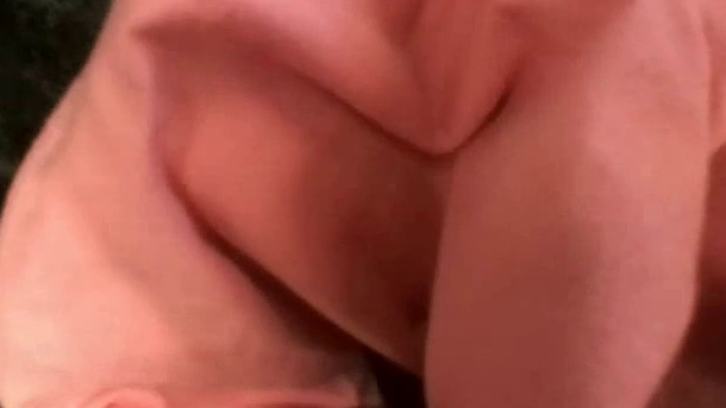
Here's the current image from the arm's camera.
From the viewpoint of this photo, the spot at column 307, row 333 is 6.0 inches away.
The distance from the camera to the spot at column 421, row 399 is 5.4 inches.
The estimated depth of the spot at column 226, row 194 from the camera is 5.8 inches.
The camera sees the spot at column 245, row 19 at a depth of 5.5 inches.
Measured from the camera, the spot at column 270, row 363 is 5.9 inches away.
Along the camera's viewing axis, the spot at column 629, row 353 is 4.9 inches out.
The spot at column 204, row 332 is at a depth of 5.8 inches.
